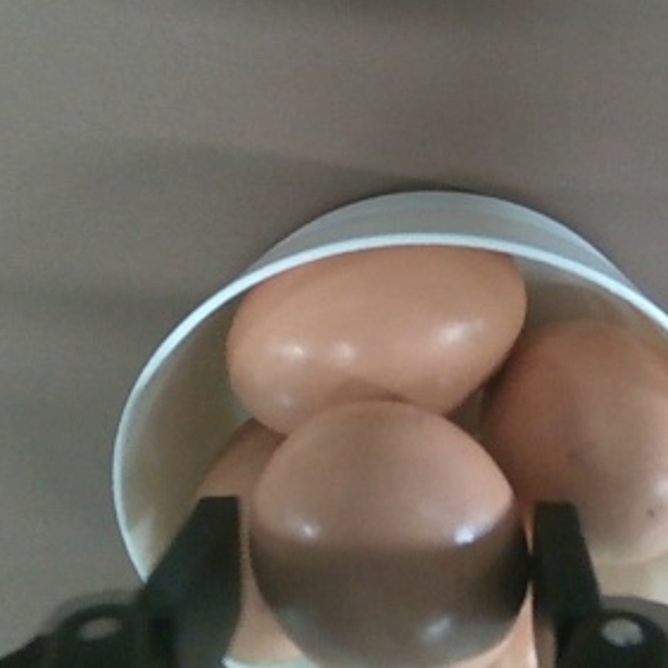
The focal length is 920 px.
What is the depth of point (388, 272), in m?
0.160
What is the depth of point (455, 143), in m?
0.187
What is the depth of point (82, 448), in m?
0.220
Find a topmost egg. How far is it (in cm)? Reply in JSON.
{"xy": [388, 536], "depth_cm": 13.5}
